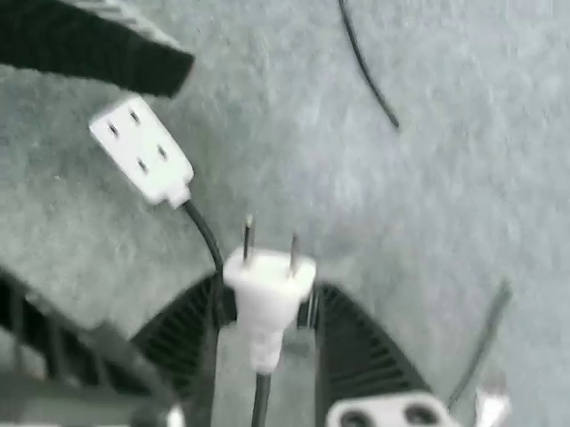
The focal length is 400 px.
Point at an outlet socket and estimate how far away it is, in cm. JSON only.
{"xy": [141, 149], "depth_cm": 20.3}
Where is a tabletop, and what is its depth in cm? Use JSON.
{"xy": [463, 197], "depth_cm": 29.2}
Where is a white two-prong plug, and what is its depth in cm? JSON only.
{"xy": [268, 277], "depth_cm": 11.0}
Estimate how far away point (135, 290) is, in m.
0.22
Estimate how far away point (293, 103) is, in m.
0.25
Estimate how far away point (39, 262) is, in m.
0.21
